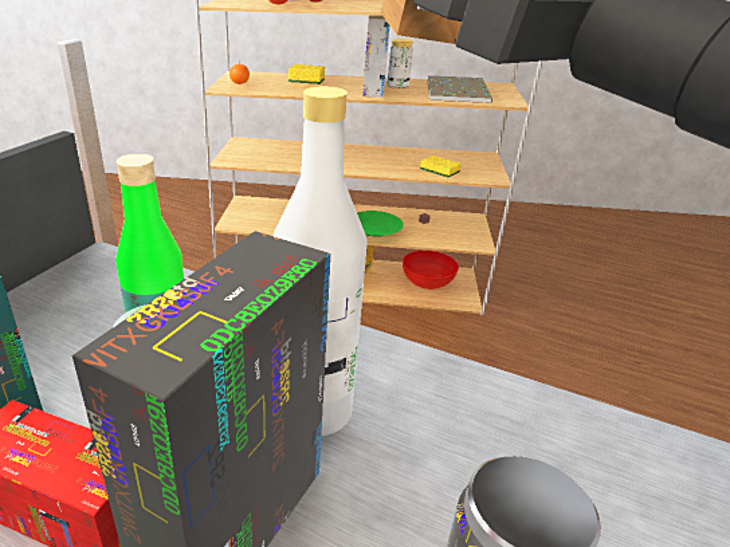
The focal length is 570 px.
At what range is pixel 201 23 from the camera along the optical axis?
7.789 ft

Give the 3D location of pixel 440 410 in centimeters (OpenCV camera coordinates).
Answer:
(7.1, 13.4, 56.8)

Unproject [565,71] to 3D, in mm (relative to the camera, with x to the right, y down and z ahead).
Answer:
(790, -808, 2442)

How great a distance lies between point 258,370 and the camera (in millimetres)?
327

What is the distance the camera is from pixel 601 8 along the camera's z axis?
0.32m

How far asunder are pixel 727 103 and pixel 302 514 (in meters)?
0.38

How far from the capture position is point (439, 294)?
1995mm

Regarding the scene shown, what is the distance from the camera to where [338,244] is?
0.43 metres

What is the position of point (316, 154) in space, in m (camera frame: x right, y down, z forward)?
(-0.036, -0.084, 0.408)

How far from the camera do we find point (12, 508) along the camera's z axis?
1.273 feet

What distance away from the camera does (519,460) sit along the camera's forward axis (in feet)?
1.10

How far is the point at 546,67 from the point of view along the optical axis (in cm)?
243.5

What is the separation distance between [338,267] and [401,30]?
0.17 meters

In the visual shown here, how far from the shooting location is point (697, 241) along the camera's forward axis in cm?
249.4
